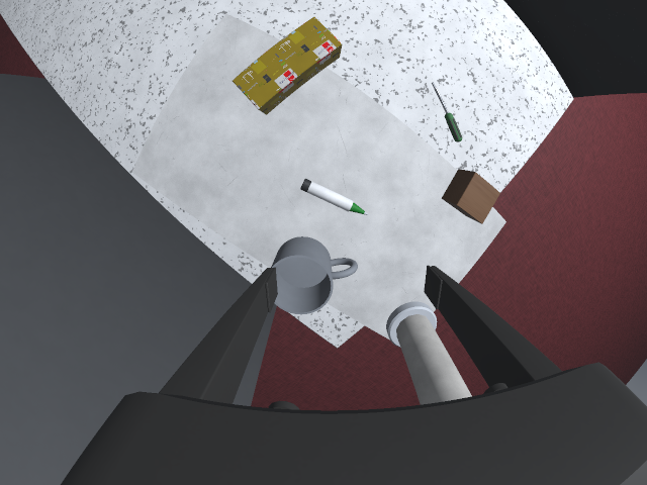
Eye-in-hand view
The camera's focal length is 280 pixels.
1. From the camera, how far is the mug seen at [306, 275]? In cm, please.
~43.0 centimetres
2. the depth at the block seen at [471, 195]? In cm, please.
~34.0 centimetres
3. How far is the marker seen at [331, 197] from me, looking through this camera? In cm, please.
~37.9 centimetres
